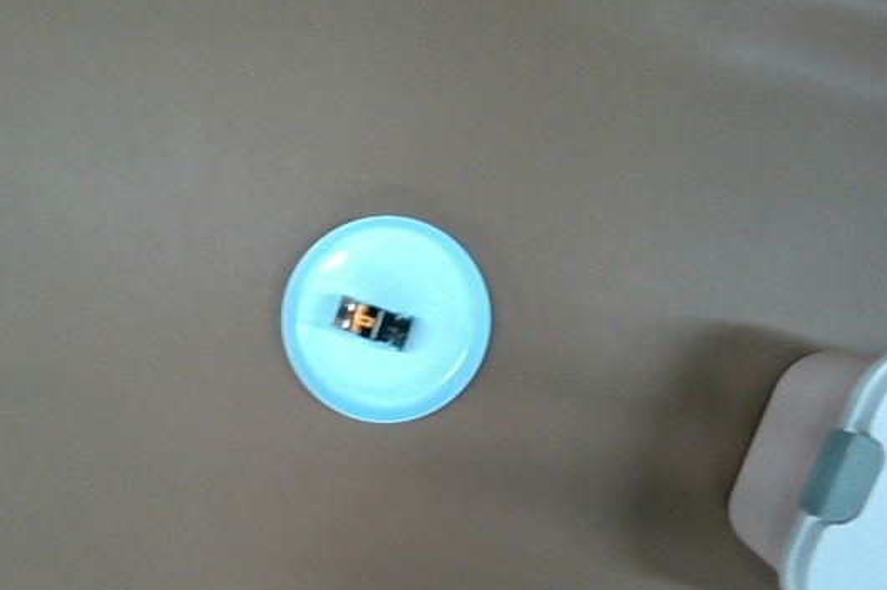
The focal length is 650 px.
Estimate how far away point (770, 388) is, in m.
0.602
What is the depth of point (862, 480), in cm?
45.5
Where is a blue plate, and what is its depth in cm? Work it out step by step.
Pixel: (400, 266)
Edge pixels: (281, 319), (491, 319)
Apparent span = 491 − 281 = 210 px
Physical span ≈ 18.8 cm
Depth = focal length × physical span ÷ apparent span = 650 × 18.8 ÷ 210 = 58.2 cm
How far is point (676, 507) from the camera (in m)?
0.624
